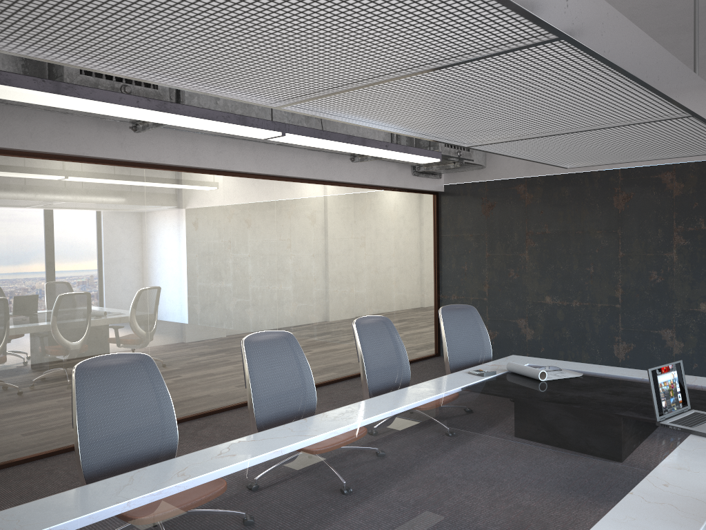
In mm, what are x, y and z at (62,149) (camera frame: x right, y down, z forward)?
(-2322, -923, 4886)

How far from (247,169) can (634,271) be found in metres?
4.65

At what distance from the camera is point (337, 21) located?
1764mm

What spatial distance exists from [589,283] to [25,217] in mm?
6215

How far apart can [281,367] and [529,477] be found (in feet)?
5.30

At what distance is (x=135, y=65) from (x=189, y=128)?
3.11 m

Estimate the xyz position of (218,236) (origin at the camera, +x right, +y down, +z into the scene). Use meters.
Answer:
(-1.35, -0.29, 6.17)

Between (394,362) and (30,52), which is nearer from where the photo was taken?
(30,52)

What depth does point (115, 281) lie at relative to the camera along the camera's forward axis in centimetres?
536

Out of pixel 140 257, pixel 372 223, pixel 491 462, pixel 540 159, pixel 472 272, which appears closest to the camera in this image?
pixel 491 462

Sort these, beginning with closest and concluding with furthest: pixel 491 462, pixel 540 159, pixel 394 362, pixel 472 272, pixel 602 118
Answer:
1. pixel 491 462
2. pixel 602 118
3. pixel 394 362
4. pixel 540 159
5. pixel 472 272

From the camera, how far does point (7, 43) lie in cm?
191

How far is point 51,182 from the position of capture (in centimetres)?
495

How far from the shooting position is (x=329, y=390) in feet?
23.1

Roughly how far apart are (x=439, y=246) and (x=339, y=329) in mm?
2376

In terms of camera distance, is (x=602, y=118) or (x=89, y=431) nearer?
(x=89, y=431)

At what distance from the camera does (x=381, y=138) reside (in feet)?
21.0

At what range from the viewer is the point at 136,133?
17.6ft

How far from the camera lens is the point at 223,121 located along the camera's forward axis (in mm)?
3932

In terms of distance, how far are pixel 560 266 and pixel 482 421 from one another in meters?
5.16

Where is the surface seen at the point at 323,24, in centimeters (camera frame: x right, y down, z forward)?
(-9, -70, 179)

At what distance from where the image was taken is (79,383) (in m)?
2.72

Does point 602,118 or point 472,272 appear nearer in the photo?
point 602,118
